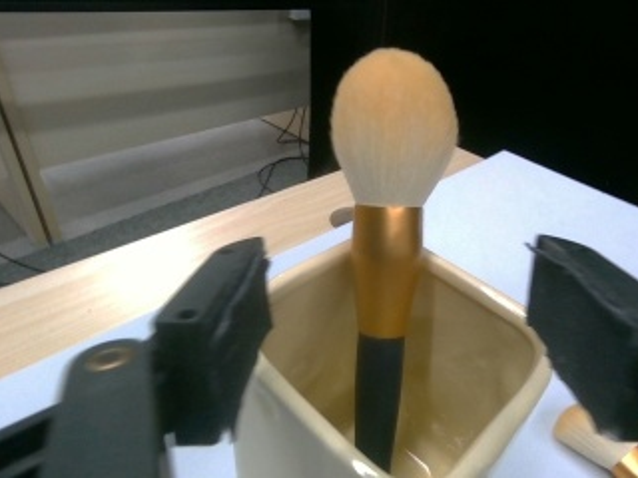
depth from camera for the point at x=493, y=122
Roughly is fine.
88cm
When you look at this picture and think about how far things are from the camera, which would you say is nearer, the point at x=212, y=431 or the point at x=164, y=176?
the point at x=212, y=431
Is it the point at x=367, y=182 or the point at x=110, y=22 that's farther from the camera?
the point at x=110, y=22
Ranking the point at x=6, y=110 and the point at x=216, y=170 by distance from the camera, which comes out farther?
the point at x=216, y=170
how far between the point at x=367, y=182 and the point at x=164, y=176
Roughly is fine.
159cm
